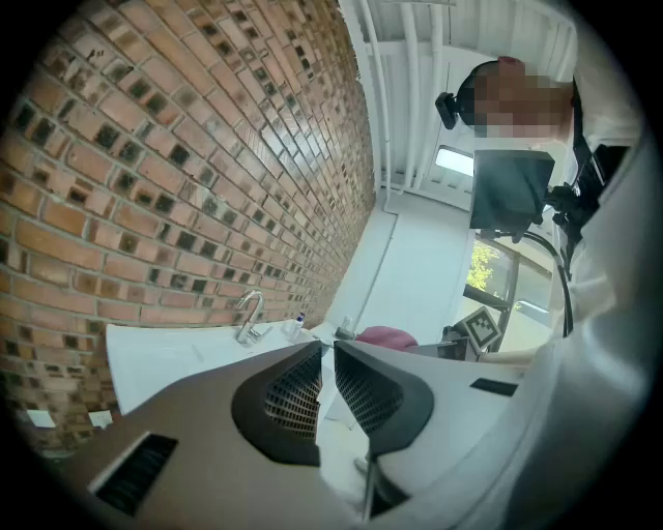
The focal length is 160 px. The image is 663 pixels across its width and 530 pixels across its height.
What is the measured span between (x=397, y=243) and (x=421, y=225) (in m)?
0.424

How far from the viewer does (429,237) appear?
5.761 feet

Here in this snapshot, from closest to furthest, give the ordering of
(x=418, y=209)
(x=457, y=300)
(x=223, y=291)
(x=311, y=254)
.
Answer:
(x=223, y=291) → (x=311, y=254) → (x=457, y=300) → (x=418, y=209)

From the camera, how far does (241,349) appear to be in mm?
550

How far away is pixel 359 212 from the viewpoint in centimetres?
159.3

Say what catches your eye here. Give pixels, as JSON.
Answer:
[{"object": "faucet", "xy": [250, 317]}]

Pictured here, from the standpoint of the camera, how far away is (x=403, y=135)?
1368mm

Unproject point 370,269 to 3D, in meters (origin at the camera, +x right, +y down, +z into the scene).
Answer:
(0.521, 0.104, 1.855)

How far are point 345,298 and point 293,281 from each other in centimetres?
105.2

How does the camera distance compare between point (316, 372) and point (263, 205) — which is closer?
point (316, 372)

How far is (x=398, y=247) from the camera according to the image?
1.832 metres

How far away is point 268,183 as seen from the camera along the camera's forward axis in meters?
0.528

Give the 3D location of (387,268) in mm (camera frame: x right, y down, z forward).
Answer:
(725, 91, 1799)

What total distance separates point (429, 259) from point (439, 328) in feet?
2.662

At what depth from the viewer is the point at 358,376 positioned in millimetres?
78

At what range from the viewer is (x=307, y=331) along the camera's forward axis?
90.0cm

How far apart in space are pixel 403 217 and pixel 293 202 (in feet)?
5.667

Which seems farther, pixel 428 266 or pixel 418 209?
pixel 418 209
